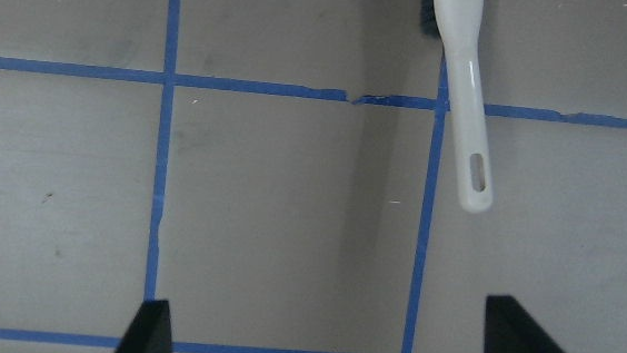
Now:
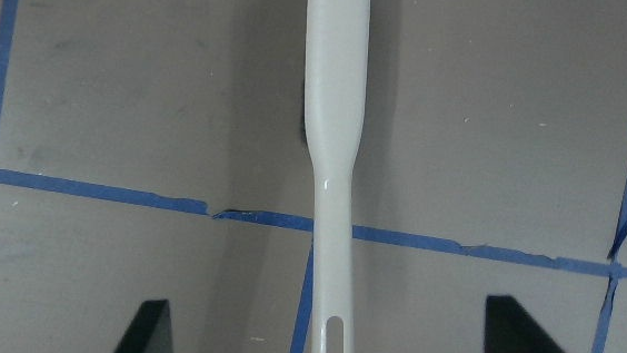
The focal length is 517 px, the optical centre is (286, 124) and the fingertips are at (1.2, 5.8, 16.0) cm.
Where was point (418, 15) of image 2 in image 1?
out of view
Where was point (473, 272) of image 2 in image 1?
[572, 136]
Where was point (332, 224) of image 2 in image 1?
[466, 84]
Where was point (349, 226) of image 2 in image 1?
[479, 85]
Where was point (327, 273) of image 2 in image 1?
[465, 122]
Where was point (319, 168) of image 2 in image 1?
[450, 42]
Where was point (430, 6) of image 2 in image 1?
out of view
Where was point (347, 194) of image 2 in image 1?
[476, 60]
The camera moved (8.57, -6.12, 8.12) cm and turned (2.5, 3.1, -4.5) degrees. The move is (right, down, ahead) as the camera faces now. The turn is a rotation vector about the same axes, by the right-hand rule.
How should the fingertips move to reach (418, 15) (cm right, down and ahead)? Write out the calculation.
In image 1: out of view, so can't triangulate
Estimated depth ≈ 37.0 cm
Right of the camera = (x − centre x) × depth / focal length = (418 − 286) × 37.0 / 517 = 9.4 cm
Down from the camera = (y − centre y) × depth / focal length = (15 − 124) × 37.0 / 517 = -7.8 cm
From the fingertips = (right, down, depth) − fingertips = (9.4, -7.8, 37.0) − (1.2, 5.8, 16.0) = (8.2, -13.6, 21.0) cm
If I closed now, would that point be between the fingertips? no
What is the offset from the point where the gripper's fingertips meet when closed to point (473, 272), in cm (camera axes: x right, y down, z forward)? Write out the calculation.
In image 1: (572, 136)
Lens distortion: small
Corrected for the turn = (572, 136) rotated by (-2.5, -3.1, 4.5) degrees = (535, 179)
Shift in y = 179 − 272 = -93 px
Pixels from centre = 179 − 124 = 55 px
Depth = (focal length × move down − pixels from centre × move ahead) / shift = (517 × (-6.12) − 55 × 8.12) / (-93) = (-3164.04 − 446.6) / (-93) = -3610.64 / (-93) = 38.8 cm
Right of the camera = (x − centre x) × depth / focal length = (473 − 286) × 38.8 / 517 = 14.0 cm
Down from the camera = (y − centre y) × depth / focal length = (272 − 124) × 38.8 / 517 = 11.1 cm
From the fingertips = (right, down, depth) − fingertips = (14.0, 11.1, 38.8) − (1.2, 5.8, 16.0) = (12.8, 5.3, 22.8) cm
If I closed now, would that point be between the fingertips? no
